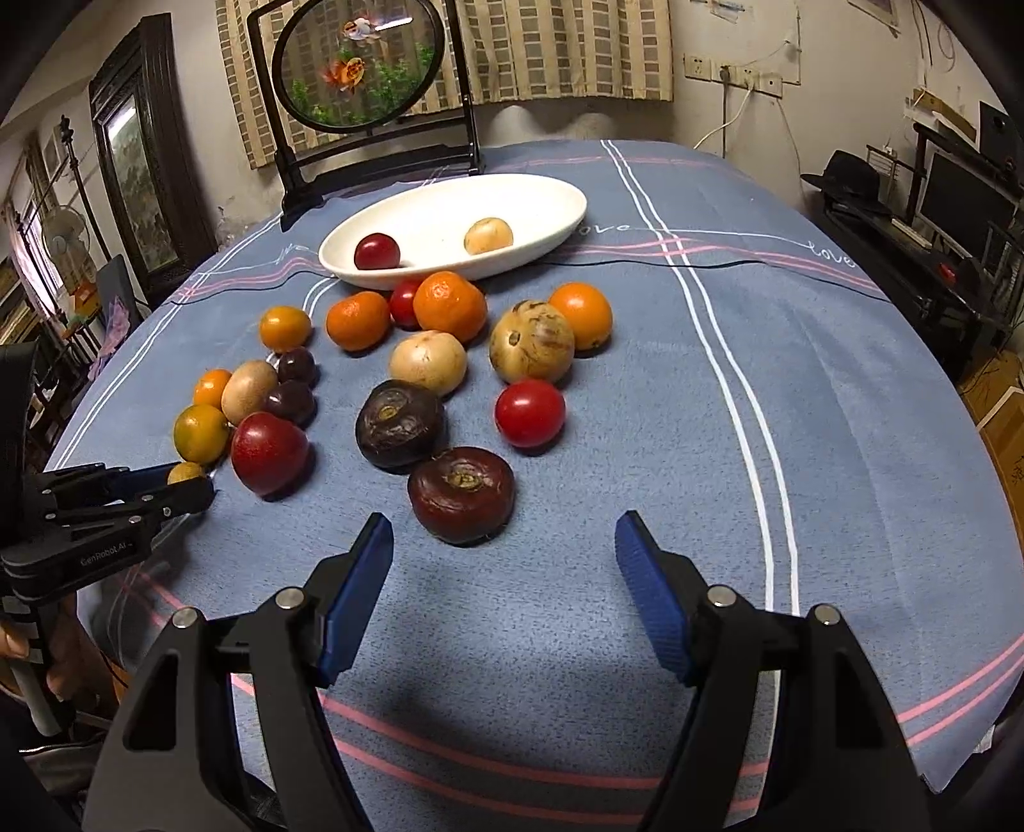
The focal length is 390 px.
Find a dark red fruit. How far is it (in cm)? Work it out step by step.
Pixel: (461, 493)
Endpoints: (418, 519), (512, 472)
Size in the image = √((512 − 418)² + (519 − 472)²) = 105 px
Physical size ≈ 4.2 cm
Distance = focal length × physical size / size in the image = 390 × 4.2 / 105 = 15.6 cm
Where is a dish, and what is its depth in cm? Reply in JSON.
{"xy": [544, 192], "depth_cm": 36.8}
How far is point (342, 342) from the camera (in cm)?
24.1
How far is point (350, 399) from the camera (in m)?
0.22
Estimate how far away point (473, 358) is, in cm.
22.9
